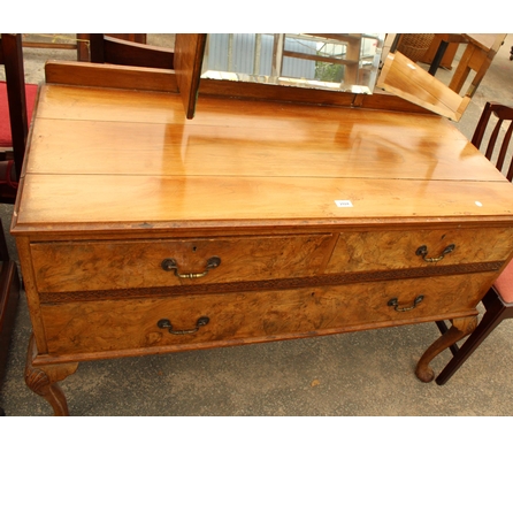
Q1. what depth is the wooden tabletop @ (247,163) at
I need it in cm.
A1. The z-distance from the camera to the wooden tabletop @ (247,163) is 137 cm.

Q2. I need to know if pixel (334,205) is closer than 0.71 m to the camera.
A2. Nope.

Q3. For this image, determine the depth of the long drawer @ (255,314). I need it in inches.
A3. Relative to the camera, the long drawer @ (255,314) sits at a depth of 56 in.

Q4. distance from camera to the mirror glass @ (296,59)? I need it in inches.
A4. The distance between the lens and the mirror glass @ (296,59) is 60 in.

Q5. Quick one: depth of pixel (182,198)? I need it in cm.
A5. From the lens, pixel (182,198) is about 123 cm away.

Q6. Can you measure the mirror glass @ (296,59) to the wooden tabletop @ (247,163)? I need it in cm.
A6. The actual distance between the mirror glass @ (296,59) and the wooden tabletop @ (247,163) is close to 33 cm.

